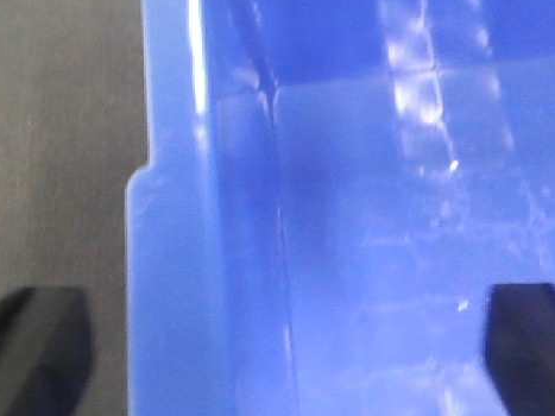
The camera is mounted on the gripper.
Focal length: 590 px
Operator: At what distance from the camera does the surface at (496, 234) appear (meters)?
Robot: approximately 0.306 meters
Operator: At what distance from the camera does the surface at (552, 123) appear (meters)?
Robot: approximately 0.317 meters
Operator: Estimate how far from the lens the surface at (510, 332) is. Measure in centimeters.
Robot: approximately 10.0 centimeters
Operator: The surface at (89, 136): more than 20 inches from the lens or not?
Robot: nope
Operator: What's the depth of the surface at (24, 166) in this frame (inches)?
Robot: approximately 13.7 inches
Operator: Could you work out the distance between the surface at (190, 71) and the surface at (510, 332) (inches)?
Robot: approximately 4.2 inches
